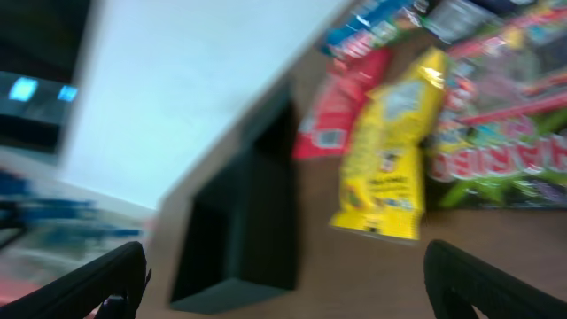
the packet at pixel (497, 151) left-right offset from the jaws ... 6.2 inches right
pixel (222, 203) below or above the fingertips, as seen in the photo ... above
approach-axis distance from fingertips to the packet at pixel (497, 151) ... 4.7 inches
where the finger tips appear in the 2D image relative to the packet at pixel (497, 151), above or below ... below
